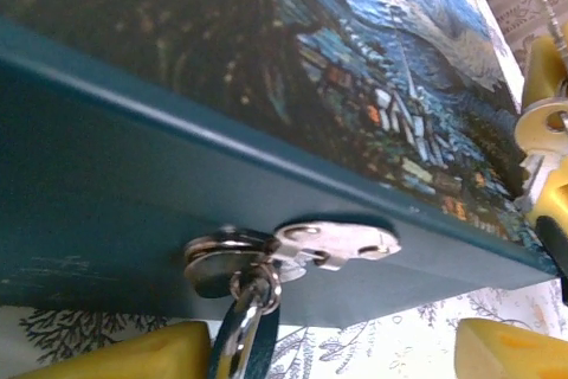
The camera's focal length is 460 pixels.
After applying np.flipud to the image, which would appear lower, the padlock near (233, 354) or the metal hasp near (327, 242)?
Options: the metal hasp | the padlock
the metal hasp
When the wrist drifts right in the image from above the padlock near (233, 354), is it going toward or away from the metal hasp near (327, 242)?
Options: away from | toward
toward
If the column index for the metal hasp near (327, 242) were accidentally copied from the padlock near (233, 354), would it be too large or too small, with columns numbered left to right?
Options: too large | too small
too small
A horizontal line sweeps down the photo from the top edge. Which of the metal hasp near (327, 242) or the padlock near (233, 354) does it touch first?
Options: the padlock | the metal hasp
the metal hasp
